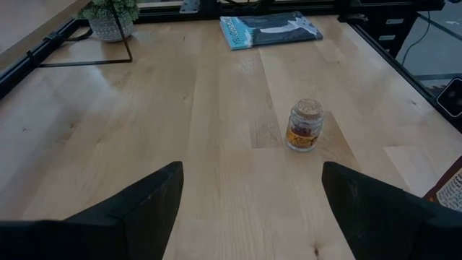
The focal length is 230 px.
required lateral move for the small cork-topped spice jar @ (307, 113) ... right
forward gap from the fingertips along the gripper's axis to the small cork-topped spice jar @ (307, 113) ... 163 millimetres
